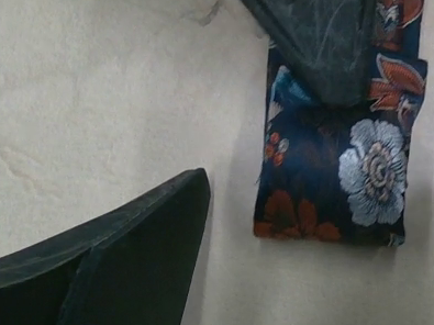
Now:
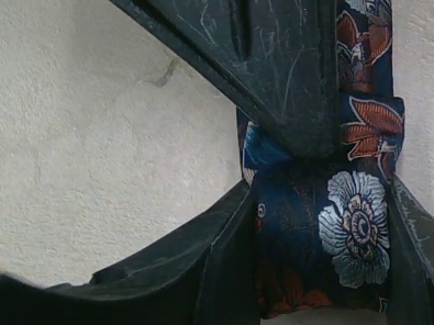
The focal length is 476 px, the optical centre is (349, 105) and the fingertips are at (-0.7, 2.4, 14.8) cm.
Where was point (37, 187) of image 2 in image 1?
[76, 110]
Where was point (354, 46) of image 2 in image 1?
[390, 8]
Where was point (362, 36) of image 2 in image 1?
[397, 0]
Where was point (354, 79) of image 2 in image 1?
[385, 38]
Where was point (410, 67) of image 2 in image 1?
out of view
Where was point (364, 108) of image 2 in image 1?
[389, 66]
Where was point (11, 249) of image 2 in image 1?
[46, 168]
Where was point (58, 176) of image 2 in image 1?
[97, 101]
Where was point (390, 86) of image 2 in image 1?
[416, 49]
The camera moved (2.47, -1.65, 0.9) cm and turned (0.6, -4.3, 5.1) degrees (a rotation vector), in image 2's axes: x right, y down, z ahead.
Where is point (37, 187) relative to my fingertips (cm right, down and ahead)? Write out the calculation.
Same point in image 1: (76, 110)
Lens distortion: small
Without the rotation = (76, 110) rotated by (-0.6, 4.3, -5.1) degrees = (123, 136)
Parallax in x = 123 - 37 = 86 px
Pixels from centre = 123 - 349 = -226 px
Depth = (focal length * move right - pixels from centre * move ahead) / parallax = (476 * 2.47 - (-226) * 0.9) / 86 = (1175.72 - (-203.4)) / 86 = 1379.12 / 86 = 16.0 cm
Right of the camera = (x - centre x) * depth / focal length = (37 - 349) * 16.0 / 476 = -10.5 cm
Down from the camera = (y - centre y) * depth / focal length = (187 - 105) * 16.0 / 476 = 2.8 cm
Offset = (right, down, depth) - fingertips = (-10.5, 2.8, 16.0) - (-0.7, 2.4, 14.8) = (-9.8, 0.4, 1.2) cm
Between the fingers? no
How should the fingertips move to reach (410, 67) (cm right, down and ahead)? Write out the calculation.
Same point in image 1: out of view, so can't triangulate
Estimated depth ~ 16.7 cm
Right of the camera = (x - centre x) * depth / focal length = (410 - 349) * 16.7 / 476 = 2.1 cm
Down from the camera = (y - centre y) * depth / focal length = (67 - 105) * 16.7 / 476 = -1.3 cm
Offset = (right, down, depth) - fingertips = (2.1, -1.3, 16.7) - (-0.7, 2.4, 14.8) = (2.8, -3.7, 1.9) cm
Between the fingers? no
